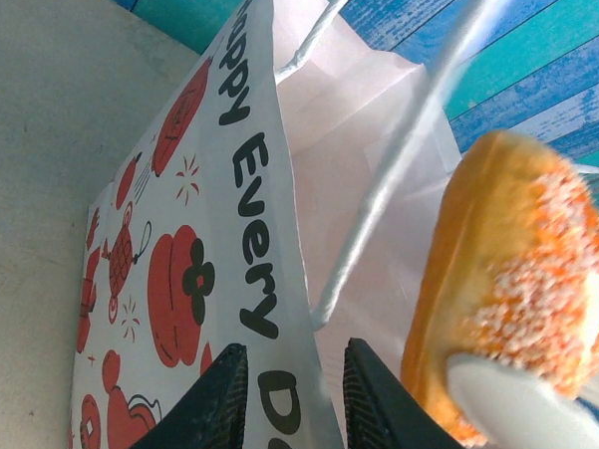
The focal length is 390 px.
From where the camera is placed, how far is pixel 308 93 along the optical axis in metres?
0.210

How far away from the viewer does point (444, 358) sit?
0.370 feet

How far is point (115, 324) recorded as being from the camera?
20.0 centimetres

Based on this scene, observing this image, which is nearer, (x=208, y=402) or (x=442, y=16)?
(x=208, y=402)

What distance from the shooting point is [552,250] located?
0.102 metres

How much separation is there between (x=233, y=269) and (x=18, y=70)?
331 millimetres

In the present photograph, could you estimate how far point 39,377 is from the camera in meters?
0.262

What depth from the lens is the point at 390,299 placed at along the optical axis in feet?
0.744

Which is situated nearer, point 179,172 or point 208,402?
point 208,402

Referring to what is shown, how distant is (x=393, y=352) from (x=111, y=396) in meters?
0.151

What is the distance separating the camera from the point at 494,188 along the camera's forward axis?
106 millimetres

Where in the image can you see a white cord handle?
[393,164]

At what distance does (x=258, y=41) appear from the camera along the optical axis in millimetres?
138

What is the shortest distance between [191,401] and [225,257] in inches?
2.72

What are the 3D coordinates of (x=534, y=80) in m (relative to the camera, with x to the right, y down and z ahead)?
(0.349, -0.214, 0.577)

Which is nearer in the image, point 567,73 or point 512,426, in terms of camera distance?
point 512,426

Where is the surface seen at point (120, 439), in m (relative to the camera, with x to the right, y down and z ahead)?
(-0.083, 0.099, 0.176)

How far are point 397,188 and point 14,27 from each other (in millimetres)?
361
